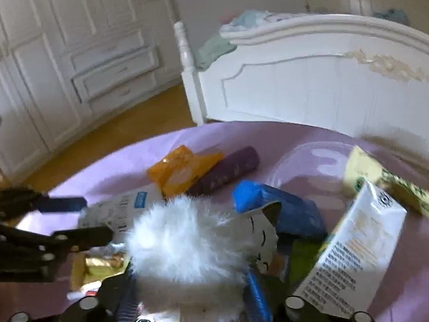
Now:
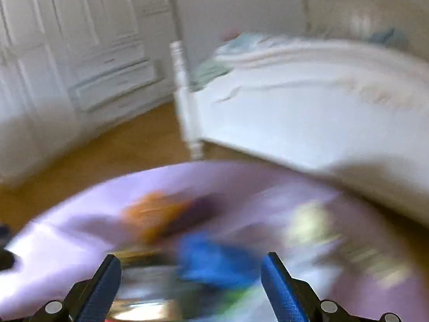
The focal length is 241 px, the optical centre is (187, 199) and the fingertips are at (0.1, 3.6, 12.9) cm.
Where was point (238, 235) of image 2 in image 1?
[283, 187]
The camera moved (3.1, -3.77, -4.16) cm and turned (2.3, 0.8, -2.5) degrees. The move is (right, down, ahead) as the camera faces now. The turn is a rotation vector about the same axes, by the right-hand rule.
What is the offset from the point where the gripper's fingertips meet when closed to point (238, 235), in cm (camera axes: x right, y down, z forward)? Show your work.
In image 1: (283, 187)
Lens distortion: too large to triangulate
Depth by eye ~ 27.1 cm
Right of the camera ~ 5.9 cm
Down from the camera ~ 4.1 cm
Offset = (right, down, depth) - fingertips = (5.9, 4.1, 27.1) - (0.1, 3.6, 12.9) = (5.8, 0.5, 14.2) cm
Between the fingers? no
